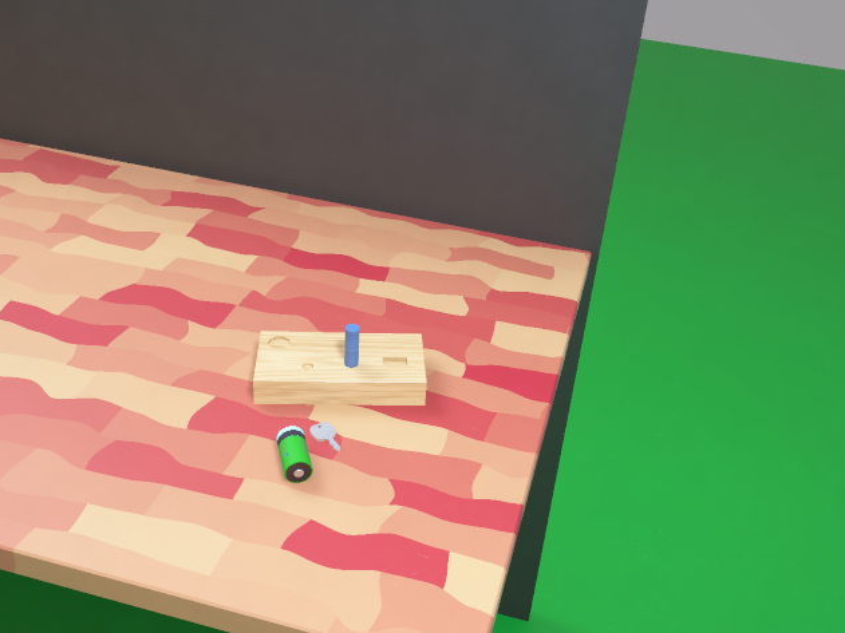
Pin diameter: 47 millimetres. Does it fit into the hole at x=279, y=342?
no
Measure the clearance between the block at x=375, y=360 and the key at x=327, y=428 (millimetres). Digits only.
31
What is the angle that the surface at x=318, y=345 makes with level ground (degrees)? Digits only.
0
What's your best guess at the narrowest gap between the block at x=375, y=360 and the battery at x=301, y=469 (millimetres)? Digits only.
63
